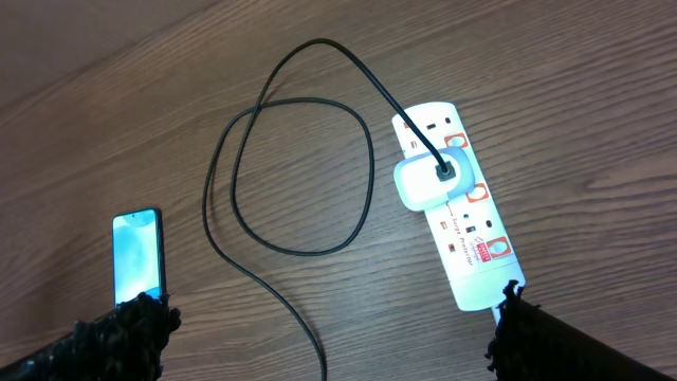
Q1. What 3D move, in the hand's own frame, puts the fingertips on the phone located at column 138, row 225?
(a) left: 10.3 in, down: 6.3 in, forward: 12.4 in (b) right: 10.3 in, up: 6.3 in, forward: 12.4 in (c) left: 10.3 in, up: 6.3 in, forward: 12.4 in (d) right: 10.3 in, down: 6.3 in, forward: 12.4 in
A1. a

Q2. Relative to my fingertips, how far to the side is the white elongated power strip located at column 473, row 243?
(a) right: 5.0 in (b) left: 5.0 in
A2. a

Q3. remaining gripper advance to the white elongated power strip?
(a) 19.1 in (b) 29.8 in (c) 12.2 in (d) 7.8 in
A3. d

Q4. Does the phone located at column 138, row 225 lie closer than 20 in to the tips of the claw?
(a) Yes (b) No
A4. a

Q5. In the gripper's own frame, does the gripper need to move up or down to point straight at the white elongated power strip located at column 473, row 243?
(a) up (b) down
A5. b

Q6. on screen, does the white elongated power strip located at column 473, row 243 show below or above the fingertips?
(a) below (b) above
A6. b

